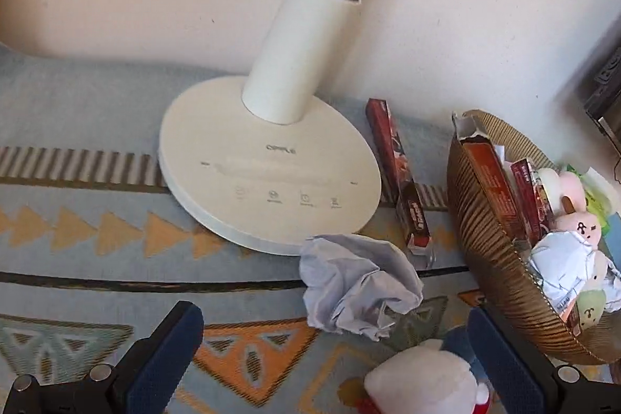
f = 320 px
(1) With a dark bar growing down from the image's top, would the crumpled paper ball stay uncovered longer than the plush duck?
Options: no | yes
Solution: no
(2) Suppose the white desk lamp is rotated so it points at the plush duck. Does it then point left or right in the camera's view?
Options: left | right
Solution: right
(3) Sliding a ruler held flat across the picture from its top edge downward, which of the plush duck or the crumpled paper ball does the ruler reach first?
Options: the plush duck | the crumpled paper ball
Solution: the crumpled paper ball
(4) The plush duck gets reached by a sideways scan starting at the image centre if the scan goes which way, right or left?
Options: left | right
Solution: right
